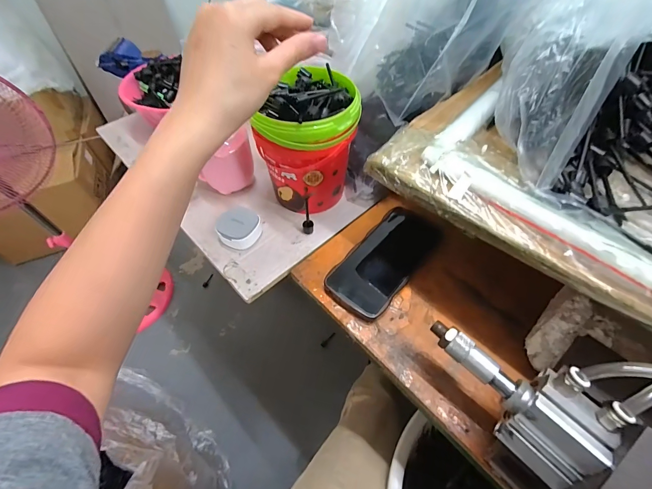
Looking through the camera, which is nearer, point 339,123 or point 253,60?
point 253,60

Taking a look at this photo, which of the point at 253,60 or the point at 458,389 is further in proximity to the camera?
the point at 458,389

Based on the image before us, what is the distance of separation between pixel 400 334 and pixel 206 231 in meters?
0.295

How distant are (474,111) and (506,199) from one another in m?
0.127

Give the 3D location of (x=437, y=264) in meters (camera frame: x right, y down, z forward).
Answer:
(0.145, 0.026, 0.413)

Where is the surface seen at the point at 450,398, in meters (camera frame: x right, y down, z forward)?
(0.125, 0.155, 0.320)

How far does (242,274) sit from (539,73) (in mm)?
371

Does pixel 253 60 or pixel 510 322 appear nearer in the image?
pixel 253 60

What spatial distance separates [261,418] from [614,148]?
1.046 m

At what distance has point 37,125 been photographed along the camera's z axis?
64.0cm

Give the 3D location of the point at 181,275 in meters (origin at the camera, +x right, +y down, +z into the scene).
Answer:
(-0.552, 0.118, 1.218)

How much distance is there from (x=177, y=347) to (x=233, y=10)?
107.8 cm

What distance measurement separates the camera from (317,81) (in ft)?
1.324

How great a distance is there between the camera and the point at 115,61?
626mm

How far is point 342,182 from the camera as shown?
456 millimetres

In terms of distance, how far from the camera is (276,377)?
1042mm

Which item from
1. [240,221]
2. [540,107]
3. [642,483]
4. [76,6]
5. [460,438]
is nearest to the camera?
[642,483]

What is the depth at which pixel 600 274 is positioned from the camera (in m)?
0.237

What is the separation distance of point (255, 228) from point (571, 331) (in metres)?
0.368

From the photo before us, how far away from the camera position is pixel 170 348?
1058 millimetres

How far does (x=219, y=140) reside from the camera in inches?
9.09

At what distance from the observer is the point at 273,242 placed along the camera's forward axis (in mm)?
436

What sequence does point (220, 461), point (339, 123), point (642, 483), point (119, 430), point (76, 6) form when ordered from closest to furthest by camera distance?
point (642, 483), point (339, 123), point (119, 430), point (220, 461), point (76, 6)
